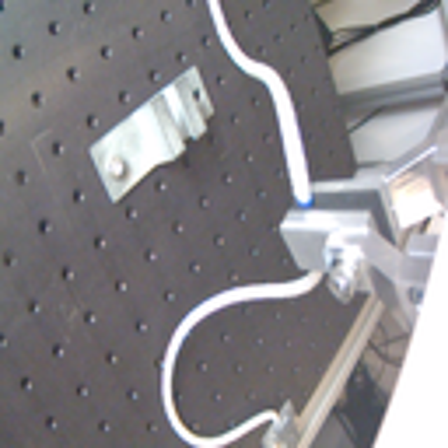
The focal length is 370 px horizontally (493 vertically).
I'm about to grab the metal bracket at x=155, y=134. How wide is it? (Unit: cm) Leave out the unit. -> 3
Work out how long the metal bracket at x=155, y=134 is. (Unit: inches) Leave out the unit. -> 4
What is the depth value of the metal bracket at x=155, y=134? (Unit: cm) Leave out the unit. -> 22
